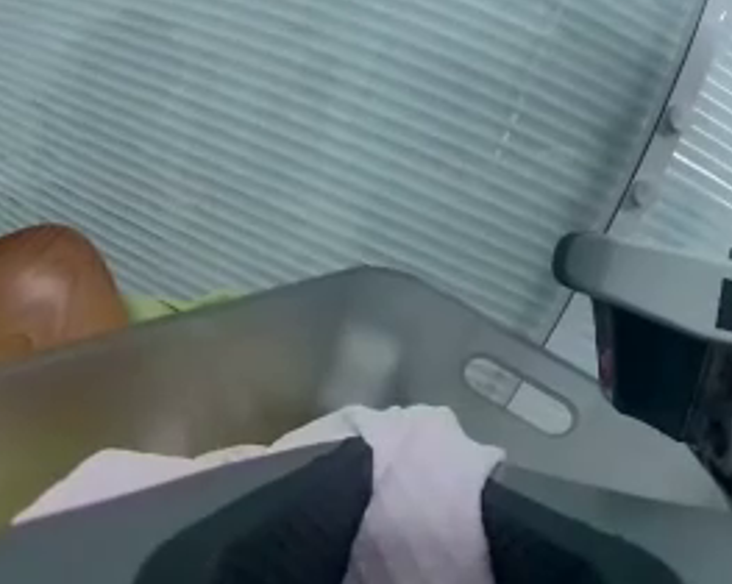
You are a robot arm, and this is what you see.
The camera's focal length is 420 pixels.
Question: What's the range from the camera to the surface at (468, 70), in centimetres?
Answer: Around 45.7 cm

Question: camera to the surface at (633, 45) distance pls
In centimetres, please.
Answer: Around 40.7 cm

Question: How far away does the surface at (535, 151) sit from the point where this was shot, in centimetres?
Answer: Around 47.9 cm

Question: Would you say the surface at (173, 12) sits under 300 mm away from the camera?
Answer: No

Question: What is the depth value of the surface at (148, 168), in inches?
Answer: Around 22.5 in

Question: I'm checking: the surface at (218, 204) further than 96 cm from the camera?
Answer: No

